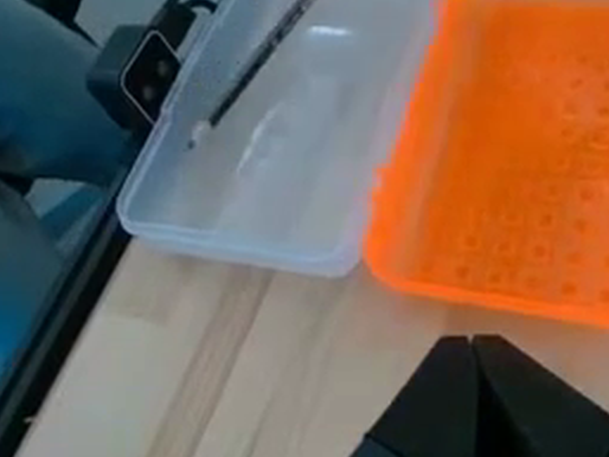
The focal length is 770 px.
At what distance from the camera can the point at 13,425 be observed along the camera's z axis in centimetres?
40.7

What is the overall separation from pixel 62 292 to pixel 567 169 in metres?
0.278

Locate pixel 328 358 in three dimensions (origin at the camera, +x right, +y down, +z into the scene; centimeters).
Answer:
(1.3, 6.2, 36.6)

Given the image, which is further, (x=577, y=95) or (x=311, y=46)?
(x=311, y=46)

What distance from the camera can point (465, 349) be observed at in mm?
97

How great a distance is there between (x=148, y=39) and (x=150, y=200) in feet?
0.316

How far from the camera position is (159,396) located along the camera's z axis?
1.270 feet

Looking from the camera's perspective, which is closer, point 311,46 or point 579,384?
point 579,384

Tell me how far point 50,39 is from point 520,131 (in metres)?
0.623

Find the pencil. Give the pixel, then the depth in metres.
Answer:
[273,41], 0.484 metres

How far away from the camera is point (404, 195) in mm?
376

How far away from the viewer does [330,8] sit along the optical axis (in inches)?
19.32

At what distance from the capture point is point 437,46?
0.406m

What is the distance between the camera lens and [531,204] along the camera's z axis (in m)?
0.366

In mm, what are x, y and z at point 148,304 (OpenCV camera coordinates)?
(-80, 40, 419)

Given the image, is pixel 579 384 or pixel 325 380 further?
pixel 325 380

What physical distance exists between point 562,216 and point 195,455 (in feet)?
0.678

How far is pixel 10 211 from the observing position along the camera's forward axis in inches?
33.68
